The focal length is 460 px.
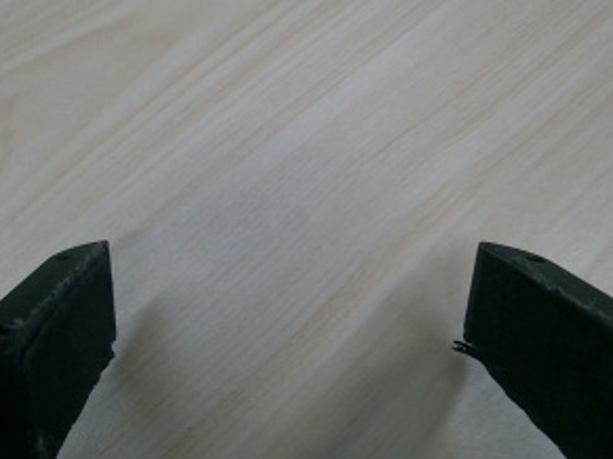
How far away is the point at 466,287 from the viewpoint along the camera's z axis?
0.391 feet

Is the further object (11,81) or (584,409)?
(11,81)

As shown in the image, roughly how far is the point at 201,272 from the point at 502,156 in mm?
89

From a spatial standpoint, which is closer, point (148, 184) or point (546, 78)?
point (148, 184)

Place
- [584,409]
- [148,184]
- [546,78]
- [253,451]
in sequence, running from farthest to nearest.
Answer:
[546,78] → [148,184] → [253,451] → [584,409]

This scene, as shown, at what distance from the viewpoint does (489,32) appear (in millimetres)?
154

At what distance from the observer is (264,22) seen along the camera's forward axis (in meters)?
0.15

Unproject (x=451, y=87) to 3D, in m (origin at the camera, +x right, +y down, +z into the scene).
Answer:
(0.043, -0.043, 0.144)

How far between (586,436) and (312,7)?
0.454ft

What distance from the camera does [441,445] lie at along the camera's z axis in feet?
0.34

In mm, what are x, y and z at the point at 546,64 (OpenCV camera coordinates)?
(73, -51, 150)

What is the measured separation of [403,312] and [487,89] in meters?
0.08

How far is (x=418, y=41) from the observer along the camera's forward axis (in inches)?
5.93

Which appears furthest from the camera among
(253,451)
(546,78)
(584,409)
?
(546,78)

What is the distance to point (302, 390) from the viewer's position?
105 millimetres

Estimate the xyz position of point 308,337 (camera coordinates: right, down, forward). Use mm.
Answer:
(0, 26, 110)

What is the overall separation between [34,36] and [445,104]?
0.437 feet

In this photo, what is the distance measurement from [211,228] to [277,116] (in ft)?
0.13

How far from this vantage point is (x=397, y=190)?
0.13 metres

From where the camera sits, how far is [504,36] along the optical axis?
0.15 metres

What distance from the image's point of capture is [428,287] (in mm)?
118
